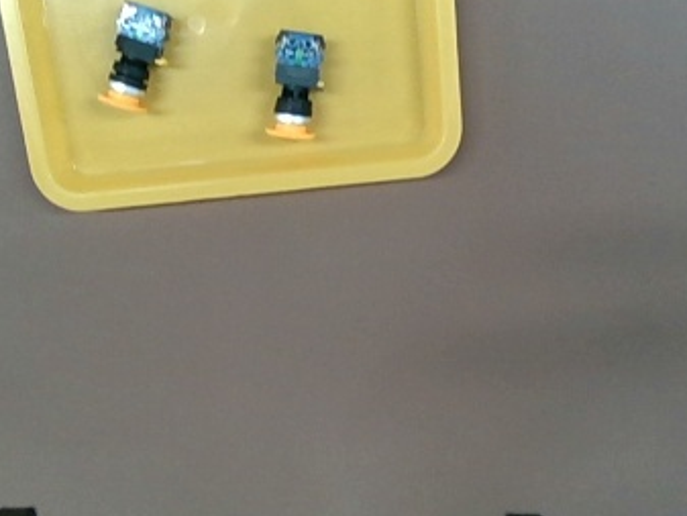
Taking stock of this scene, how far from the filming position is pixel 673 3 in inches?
23.89

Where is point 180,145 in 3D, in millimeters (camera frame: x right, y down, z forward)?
(-131, -90, 629)

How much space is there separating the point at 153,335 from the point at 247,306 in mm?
84

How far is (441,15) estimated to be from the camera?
0.592m

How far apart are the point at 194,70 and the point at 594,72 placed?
0.314 m

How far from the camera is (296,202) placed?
0.640 meters

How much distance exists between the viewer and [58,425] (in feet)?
2.246

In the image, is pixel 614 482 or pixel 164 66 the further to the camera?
pixel 614 482

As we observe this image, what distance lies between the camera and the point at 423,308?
0.666m

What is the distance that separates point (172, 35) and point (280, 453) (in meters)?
0.364

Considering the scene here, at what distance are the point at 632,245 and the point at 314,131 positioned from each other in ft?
0.915

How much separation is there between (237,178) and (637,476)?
441mm

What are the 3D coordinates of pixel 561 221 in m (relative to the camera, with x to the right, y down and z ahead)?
(0.179, -0.030, 0.649)

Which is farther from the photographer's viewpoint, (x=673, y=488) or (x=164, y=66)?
(x=673, y=488)

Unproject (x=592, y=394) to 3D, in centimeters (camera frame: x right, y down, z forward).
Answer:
(21.5, 11.8, 68.9)

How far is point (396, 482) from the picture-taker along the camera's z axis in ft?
2.318

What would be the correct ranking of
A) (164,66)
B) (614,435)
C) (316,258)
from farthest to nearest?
(614,435) > (316,258) > (164,66)

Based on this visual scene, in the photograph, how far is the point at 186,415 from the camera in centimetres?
68.5

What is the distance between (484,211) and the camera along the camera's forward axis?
2.119 feet

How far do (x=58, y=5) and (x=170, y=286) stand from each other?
23.8 cm

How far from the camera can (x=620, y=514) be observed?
72.0 centimetres

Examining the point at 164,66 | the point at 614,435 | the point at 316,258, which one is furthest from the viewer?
the point at 614,435

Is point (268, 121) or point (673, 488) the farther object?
point (673, 488)
